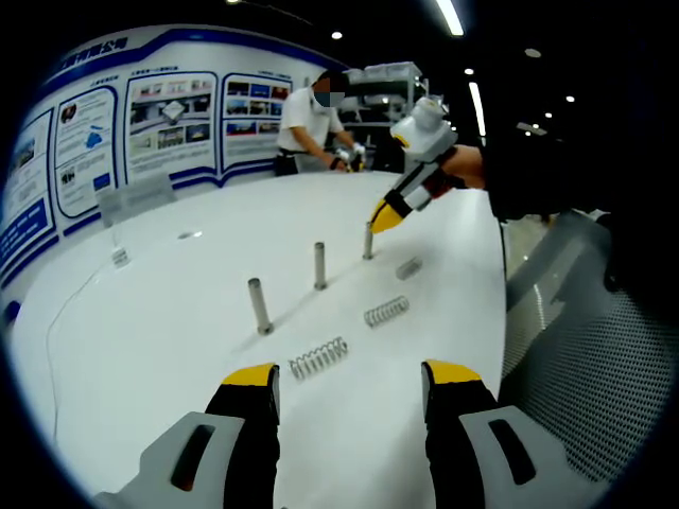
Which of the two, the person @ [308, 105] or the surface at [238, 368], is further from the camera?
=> the person @ [308, 105]
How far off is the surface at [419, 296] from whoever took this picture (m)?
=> about 0.268 m
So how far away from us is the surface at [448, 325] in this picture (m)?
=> about 0.222 m
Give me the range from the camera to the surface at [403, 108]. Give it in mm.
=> about 2788 mm
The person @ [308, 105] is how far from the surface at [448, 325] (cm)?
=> about 154.2 cm
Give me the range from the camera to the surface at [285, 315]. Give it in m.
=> about 0.231 m
